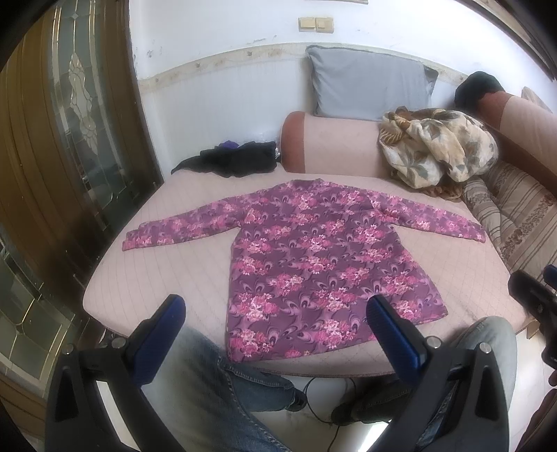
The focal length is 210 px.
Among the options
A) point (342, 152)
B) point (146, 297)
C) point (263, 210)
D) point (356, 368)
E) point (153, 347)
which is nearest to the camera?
point (153, 347)

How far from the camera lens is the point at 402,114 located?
679 millimetres

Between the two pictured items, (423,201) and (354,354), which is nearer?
(354,354)

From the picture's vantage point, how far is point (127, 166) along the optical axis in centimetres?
91.6

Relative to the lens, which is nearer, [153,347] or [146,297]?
[153,347]

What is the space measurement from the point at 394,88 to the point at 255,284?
39.18 inches

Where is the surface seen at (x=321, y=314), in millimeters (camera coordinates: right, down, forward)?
(78, 143, 357)

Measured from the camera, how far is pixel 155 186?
116.1 centimetres

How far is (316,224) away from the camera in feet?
1.83

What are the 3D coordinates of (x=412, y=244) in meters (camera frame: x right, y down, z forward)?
(0.360, 0.027, 0.489)

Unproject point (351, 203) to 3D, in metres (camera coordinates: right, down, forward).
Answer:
(0.219, -0.091, 0.601)

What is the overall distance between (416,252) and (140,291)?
0.69m

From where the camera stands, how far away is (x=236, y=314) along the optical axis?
364mm

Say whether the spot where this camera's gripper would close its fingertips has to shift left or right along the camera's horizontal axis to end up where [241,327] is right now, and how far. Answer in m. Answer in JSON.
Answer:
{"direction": "left", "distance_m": 0.064}

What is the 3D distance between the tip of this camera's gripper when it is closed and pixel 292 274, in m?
0.31

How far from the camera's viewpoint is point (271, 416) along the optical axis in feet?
1.65

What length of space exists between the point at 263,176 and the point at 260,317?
580 mm

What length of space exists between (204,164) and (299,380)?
3.063 ft

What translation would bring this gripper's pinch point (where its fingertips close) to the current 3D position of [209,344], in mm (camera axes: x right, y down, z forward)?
(-114, 153, 185)

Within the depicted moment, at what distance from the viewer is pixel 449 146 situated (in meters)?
0.52

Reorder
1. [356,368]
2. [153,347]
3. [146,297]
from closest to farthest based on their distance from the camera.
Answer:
1. [153,347]
2. [356,368]
3. [146,297]

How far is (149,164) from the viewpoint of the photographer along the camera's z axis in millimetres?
1083

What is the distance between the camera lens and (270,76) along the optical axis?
84.8cm

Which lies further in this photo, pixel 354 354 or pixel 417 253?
pixel 417 253

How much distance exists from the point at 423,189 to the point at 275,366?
2.532 ft

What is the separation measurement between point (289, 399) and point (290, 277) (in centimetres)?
34.2

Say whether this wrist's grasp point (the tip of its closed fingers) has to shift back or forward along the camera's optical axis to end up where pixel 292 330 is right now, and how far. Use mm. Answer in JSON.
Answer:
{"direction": "forward", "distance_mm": 214}
